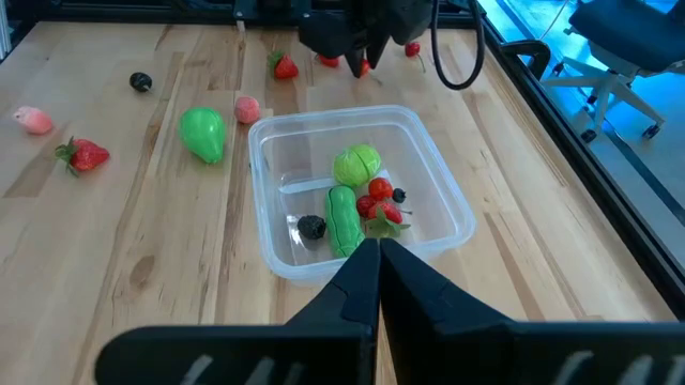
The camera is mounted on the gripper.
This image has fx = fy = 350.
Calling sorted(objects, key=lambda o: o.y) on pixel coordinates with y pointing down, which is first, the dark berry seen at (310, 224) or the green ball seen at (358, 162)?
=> The green ball.
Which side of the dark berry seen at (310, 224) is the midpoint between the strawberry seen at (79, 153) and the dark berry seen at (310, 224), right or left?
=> Left.
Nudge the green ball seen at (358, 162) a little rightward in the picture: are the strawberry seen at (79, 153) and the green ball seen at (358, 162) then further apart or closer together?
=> Further apart.
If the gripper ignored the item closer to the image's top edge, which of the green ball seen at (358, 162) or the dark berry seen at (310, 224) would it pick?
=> The dark berry.
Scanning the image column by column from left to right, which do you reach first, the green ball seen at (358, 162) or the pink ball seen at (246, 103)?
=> The pink ball.
